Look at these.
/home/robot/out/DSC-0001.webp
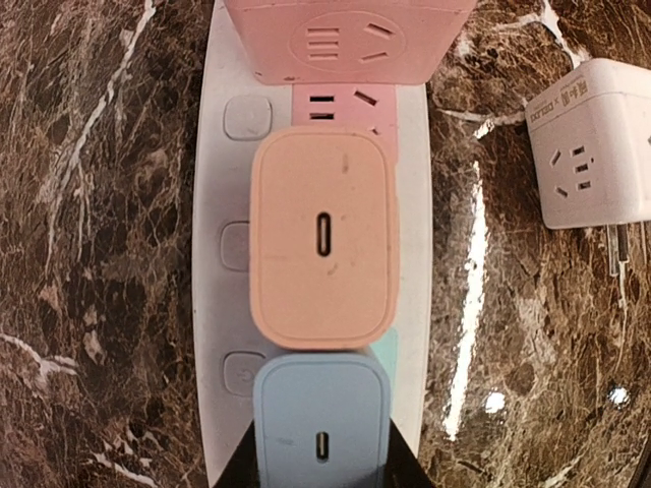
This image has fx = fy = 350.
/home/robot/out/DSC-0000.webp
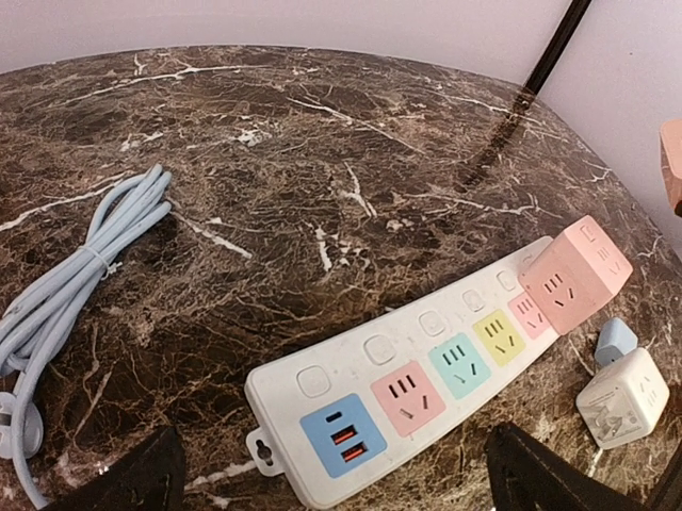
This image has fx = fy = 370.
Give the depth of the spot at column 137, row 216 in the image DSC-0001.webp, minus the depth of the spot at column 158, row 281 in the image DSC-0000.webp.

-8.1 cm

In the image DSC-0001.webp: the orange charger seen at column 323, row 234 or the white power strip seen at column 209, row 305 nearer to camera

The orange charger

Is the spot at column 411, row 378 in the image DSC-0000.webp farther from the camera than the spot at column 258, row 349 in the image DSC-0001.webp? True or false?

True

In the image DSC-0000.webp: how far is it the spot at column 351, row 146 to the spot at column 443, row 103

Approx. 23.2 cm

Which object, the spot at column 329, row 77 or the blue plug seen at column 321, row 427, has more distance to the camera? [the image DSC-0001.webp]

The spot at column 329, row 77

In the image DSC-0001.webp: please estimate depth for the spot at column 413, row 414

Approx. 10.6 cm

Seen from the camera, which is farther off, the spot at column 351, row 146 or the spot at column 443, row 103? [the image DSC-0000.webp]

The spot at column 443, row 103

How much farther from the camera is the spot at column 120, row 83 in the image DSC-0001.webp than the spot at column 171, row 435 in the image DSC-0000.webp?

5.5 cm

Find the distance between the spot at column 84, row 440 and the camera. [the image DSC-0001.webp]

Approx. 13.8 cm

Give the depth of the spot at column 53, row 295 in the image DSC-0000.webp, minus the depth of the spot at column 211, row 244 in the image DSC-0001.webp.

5.1 cm

